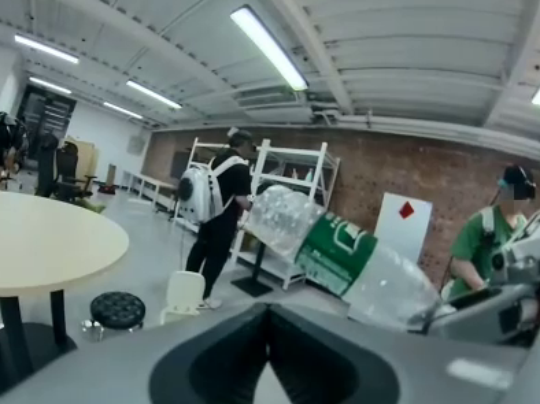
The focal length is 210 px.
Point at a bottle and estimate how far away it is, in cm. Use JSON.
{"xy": [337, 251], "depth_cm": 16.3}
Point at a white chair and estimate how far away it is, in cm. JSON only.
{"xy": [182, 292], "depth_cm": 93.1}
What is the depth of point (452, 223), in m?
1.966
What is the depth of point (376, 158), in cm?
262.2
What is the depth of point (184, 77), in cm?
323.0
